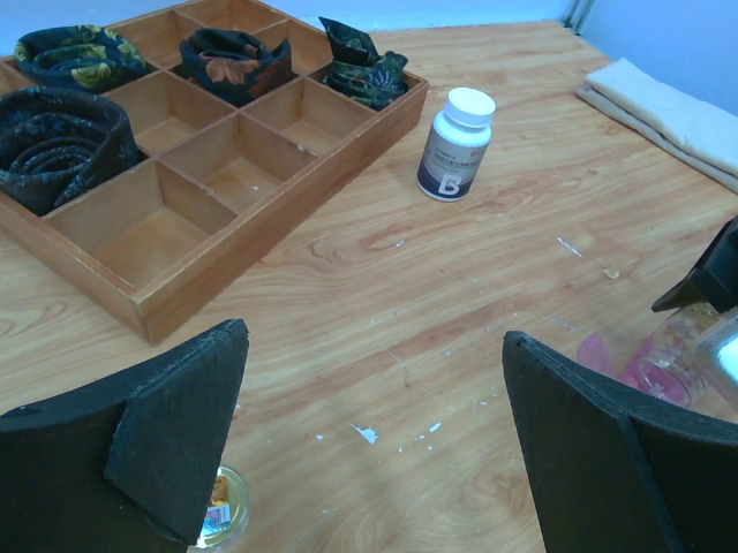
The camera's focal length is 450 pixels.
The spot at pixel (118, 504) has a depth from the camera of 77 millimeters.
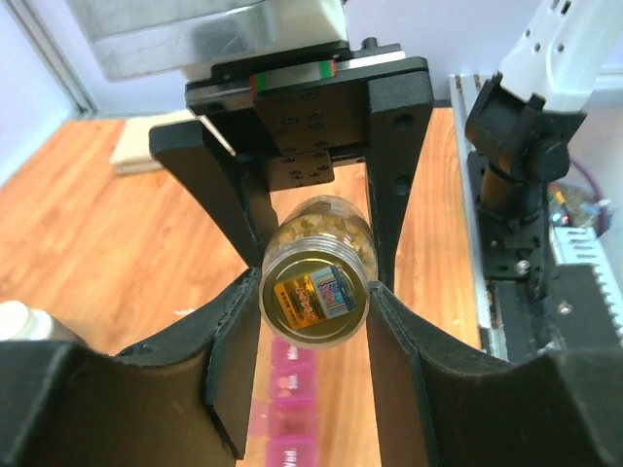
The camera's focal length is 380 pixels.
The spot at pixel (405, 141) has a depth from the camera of 138 millimeters.
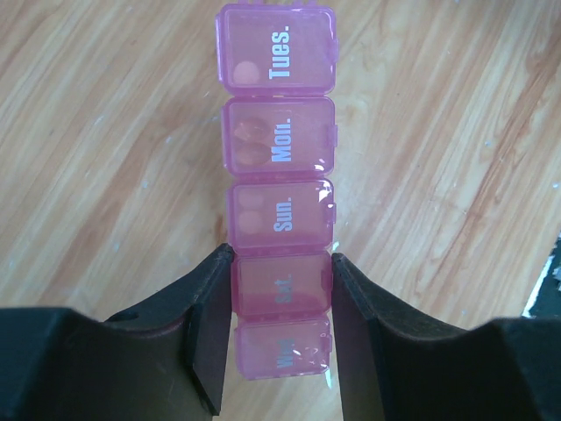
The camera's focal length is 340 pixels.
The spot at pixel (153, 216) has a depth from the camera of 200 millimeters.
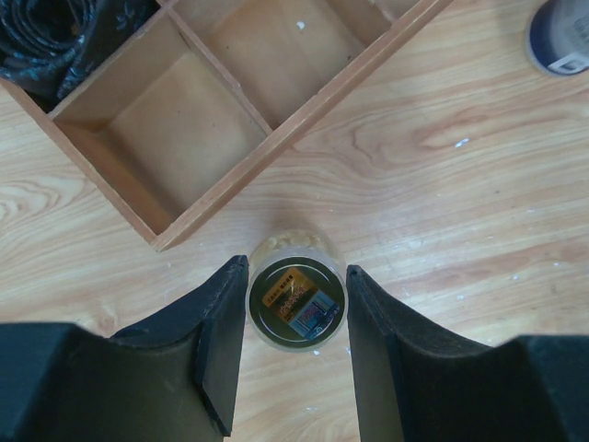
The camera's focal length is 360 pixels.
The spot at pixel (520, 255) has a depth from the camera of 241 millimeters.
